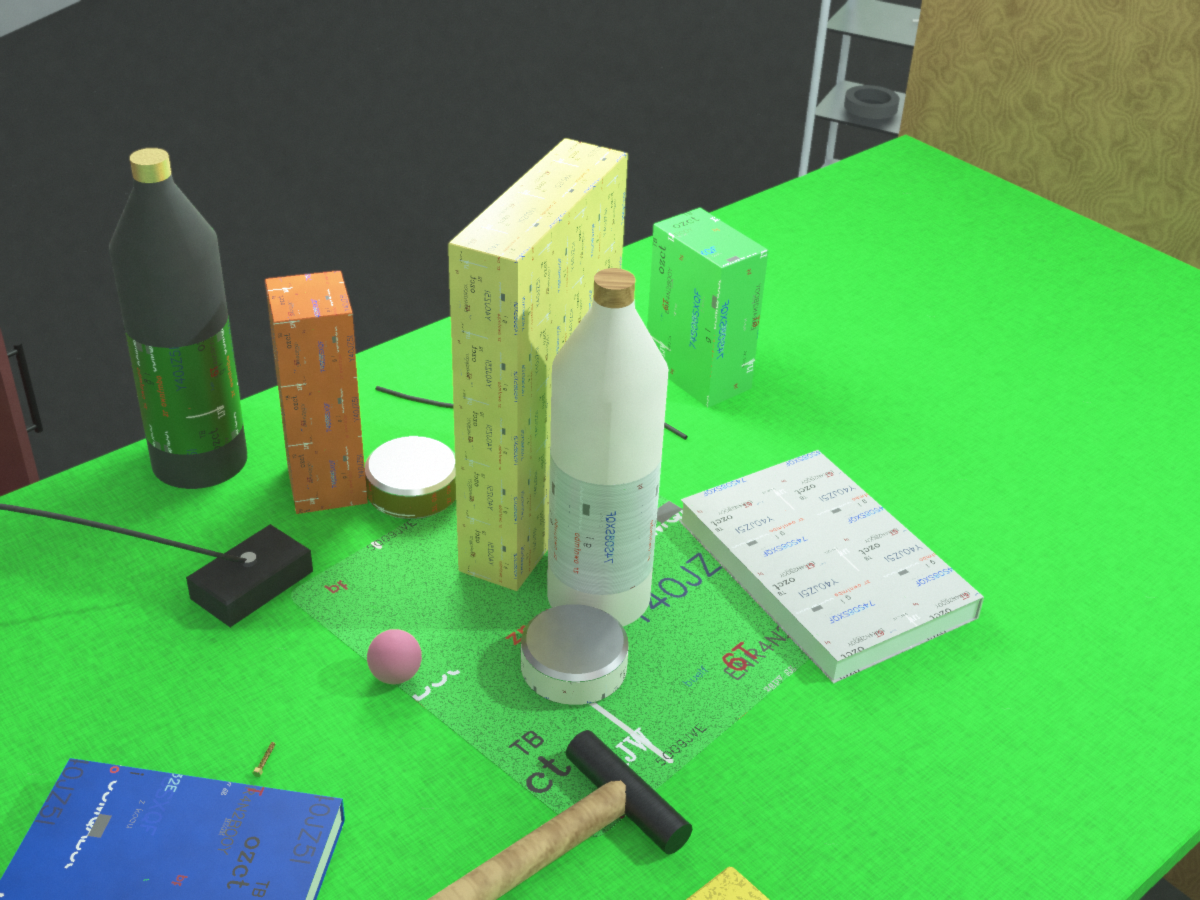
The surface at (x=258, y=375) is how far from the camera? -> 3.06 m
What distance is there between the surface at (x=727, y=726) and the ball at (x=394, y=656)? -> 0.26 m
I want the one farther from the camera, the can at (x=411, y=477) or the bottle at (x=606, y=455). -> the can
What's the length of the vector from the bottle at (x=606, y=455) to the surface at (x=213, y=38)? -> 3.82 m
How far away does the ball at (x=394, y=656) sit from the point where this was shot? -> 1.11 m
